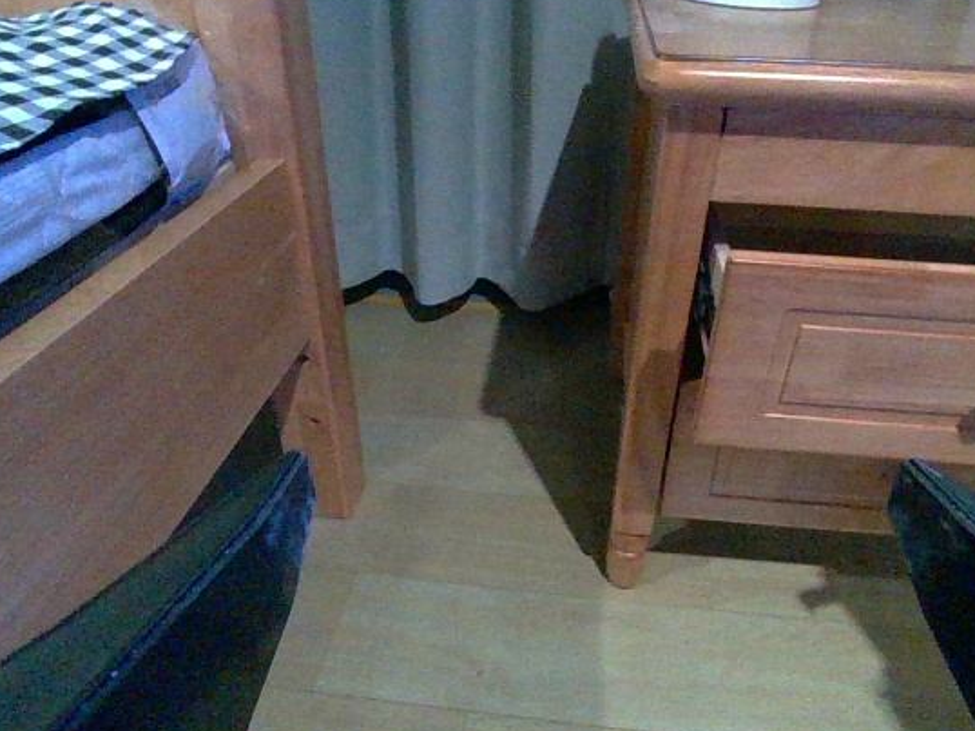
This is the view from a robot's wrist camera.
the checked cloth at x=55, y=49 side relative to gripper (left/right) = Left.
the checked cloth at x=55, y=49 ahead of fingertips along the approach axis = 0.318 meters.
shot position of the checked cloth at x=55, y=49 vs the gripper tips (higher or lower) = Higher.
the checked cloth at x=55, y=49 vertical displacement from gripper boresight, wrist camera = Up 0.010 meters.
